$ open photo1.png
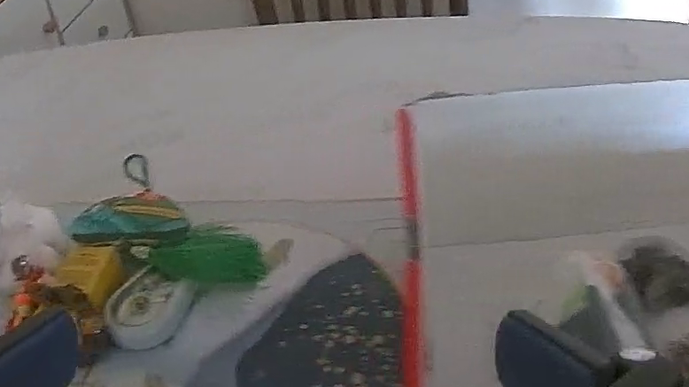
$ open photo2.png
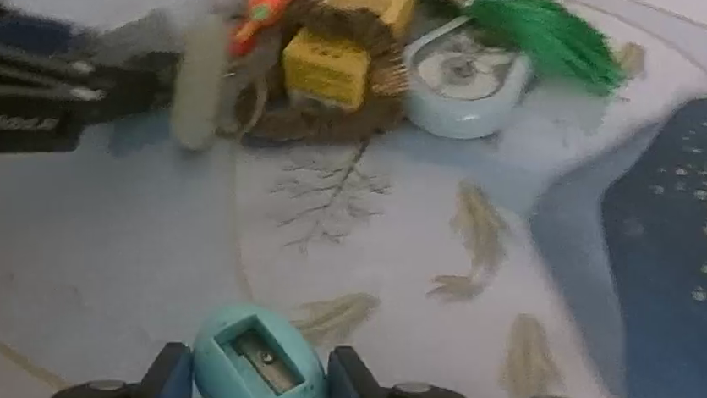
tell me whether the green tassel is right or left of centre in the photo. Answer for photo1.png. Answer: left
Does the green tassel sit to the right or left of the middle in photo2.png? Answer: right
